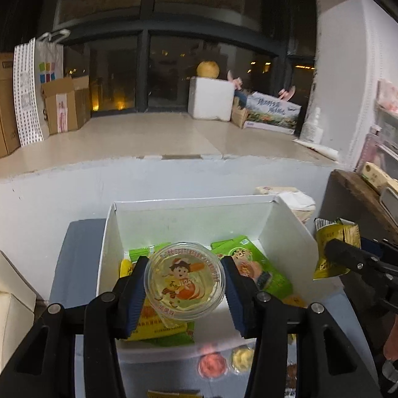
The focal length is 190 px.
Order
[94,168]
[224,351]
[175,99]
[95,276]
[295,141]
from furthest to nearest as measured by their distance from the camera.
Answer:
[175,99]
[295,141]
[94,168]
[95,276]
[224,351]

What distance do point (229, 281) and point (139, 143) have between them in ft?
1.384

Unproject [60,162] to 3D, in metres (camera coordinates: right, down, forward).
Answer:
(-0.312, -0.089, 0.338)

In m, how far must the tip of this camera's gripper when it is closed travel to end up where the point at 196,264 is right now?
0.025

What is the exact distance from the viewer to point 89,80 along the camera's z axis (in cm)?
62.9

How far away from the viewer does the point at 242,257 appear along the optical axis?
0.308 metres

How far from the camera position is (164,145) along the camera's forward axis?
44.1 centimetres

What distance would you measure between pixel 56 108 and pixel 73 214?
1.382 feet

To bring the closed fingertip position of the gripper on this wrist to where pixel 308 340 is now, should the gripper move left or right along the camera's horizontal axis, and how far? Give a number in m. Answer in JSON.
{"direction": "right", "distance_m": 0.054}

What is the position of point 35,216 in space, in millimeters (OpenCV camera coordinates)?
(-424, 37, 353)

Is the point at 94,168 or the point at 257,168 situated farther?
the point at 257,168

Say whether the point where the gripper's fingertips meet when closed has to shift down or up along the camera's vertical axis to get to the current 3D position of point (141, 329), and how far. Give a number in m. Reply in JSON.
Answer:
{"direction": "down", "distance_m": 0.116}

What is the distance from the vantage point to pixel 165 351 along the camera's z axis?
0.118 meters

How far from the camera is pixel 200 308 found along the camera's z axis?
91 millimetres

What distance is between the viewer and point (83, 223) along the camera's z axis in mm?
374

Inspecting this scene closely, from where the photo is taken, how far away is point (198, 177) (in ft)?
1.445

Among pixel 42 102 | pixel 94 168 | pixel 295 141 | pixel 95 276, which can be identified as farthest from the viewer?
pixel 295 141

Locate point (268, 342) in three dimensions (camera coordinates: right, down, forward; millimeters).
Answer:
(25, 48, 47)

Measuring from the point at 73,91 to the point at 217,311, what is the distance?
2.428 ft

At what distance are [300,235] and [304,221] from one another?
17.7 centimetres

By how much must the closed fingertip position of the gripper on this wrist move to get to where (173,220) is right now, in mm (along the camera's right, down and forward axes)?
(-31, -9, 173)

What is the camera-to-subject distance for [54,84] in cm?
40.8

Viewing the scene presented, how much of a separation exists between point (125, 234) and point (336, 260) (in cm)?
29.7

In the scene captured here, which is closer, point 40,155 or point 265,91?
point 40,155

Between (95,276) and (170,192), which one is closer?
(95,276)

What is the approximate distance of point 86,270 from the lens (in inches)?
10.90

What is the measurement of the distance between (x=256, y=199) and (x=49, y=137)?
0.697 meters
